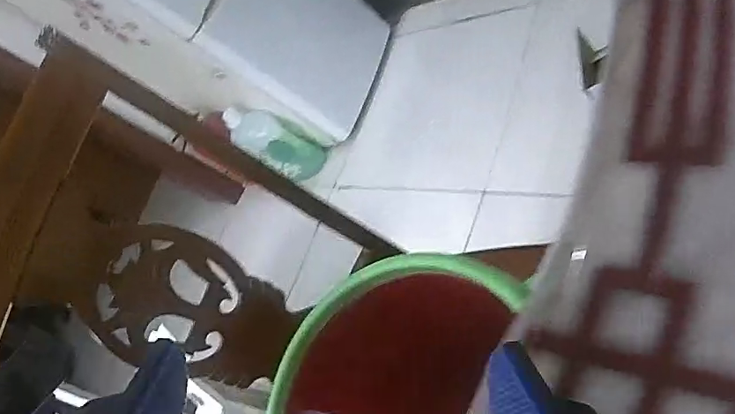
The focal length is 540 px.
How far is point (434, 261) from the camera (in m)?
0.364
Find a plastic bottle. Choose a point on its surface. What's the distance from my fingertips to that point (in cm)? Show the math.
Where the fingertips would meet: pixel (339, 364), depth: about 12.9 cm
Plastic bottle: pixel (257, 131), depth: about 169.5 cm
Forward = object depth - fingertip depth = 169.5 - 12.9 = 156.6 cm
Right of the fingertips: about -24.7 cm
Down from the fingertips: about -30.1 cm
Straight-line distance = sqrt(forward^2 + right^2 + down^2) = sqrt(156.6^2 + (-24.7)^2 + (-30.1)^2) = 161.4 cm
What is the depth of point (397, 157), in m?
1.549
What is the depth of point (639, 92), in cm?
21.3
